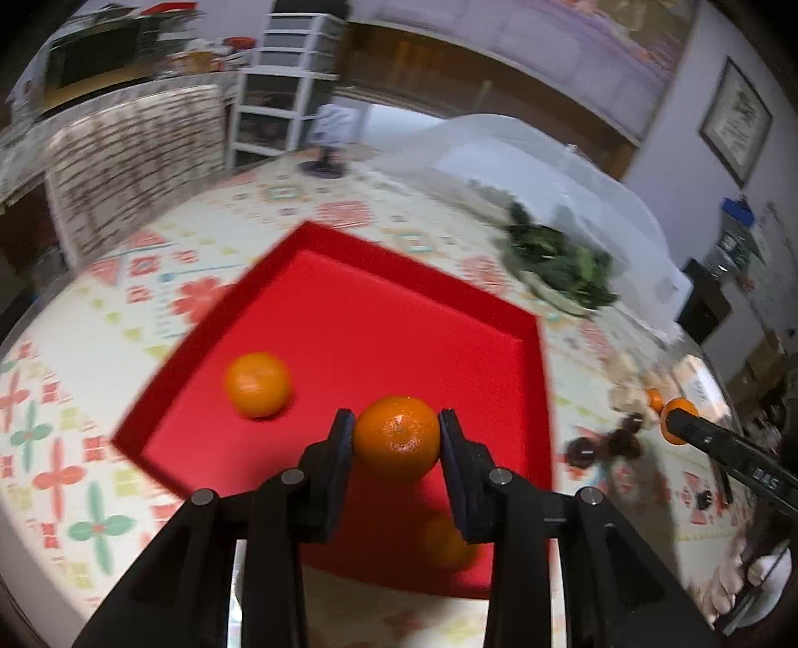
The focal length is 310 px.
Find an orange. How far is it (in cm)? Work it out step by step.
Position in the image: (397, 437)
Endpoints: (354, 433), (440, 442)
Apparent span = sqrt((440 - 354)^2 + (442 - 433)^2) = 86 px
Physical span: about 3.1 cm
Depth = focal length * physical span / apparent span = 310 * 3.1 / 86 = 11.2 cm
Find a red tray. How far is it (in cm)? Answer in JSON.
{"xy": [348, 319], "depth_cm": 23.5}
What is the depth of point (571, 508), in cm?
6.6
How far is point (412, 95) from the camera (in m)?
1.193
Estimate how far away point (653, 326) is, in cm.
44.5
